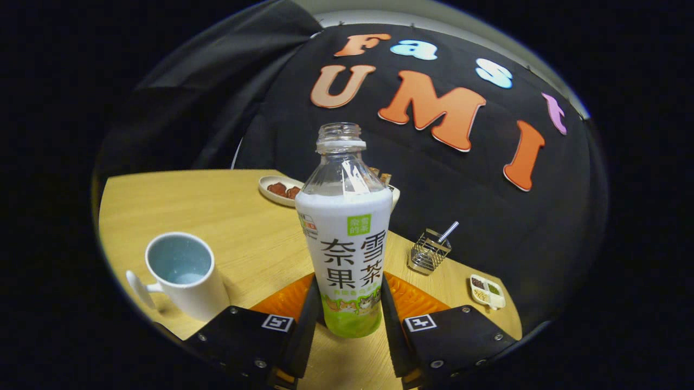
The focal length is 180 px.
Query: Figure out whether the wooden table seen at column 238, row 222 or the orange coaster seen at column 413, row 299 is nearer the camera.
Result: The orange coaster.
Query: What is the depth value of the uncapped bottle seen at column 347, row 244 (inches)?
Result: Approx. 3.5 in.
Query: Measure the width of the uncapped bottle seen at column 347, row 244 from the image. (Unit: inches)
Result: Approx. 1.9 in.
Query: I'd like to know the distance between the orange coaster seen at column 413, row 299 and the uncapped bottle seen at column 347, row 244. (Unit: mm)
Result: Approx. 65 mm.
